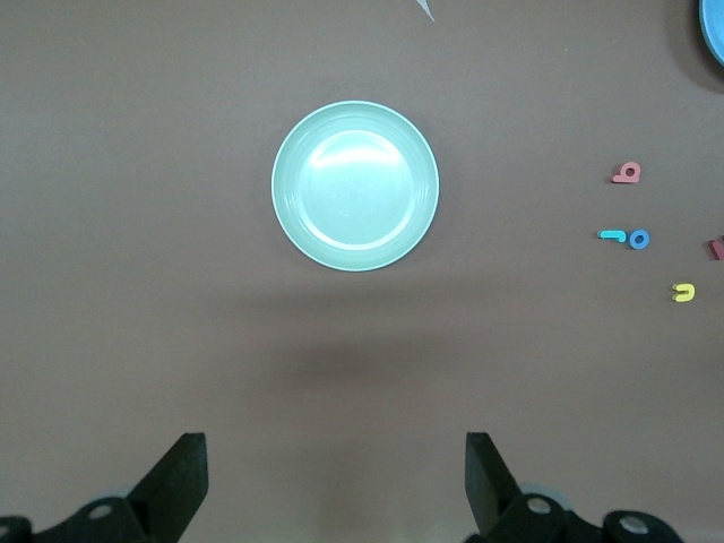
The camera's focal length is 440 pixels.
Side to side, the width of the green plate @ 355,181 is about 196 millimetres.
As far as I can tell, the green plate @ 355,181 is 533 millimetres from the camera.
